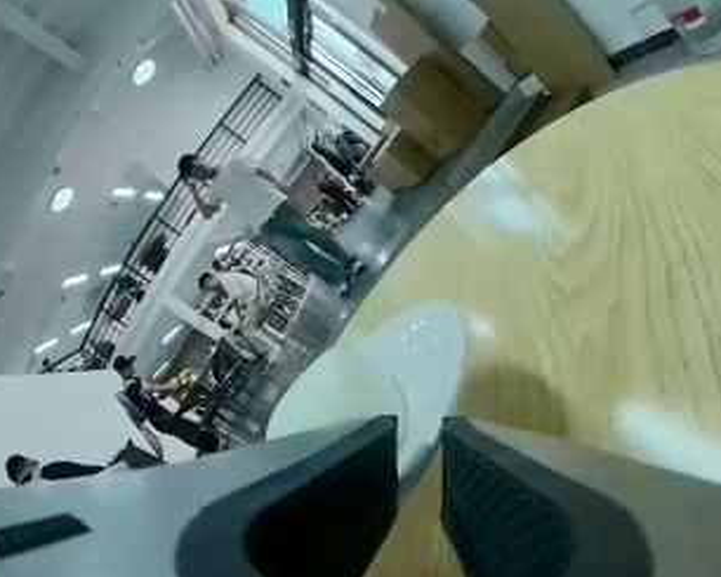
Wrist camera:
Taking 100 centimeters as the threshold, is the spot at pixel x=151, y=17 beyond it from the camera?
Yes.

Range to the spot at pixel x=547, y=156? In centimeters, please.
28.6 centimeters.

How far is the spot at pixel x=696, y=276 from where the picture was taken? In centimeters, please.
10.8 centimeters.

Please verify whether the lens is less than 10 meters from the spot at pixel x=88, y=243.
Yes.

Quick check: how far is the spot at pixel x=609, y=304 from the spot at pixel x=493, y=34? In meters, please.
2.709 meters.

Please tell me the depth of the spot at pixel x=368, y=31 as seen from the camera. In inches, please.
117.6 inches.

